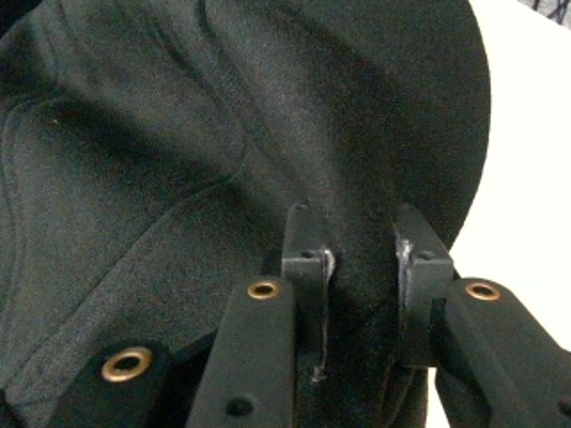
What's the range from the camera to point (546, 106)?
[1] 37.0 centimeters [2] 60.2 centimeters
1
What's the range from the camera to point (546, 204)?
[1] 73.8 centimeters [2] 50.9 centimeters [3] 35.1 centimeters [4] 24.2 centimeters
3
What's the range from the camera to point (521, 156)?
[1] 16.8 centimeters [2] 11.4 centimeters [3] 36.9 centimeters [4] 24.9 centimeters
3
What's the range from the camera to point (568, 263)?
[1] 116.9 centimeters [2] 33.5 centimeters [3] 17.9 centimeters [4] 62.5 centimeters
2
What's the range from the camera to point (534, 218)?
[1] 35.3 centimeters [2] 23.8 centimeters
1
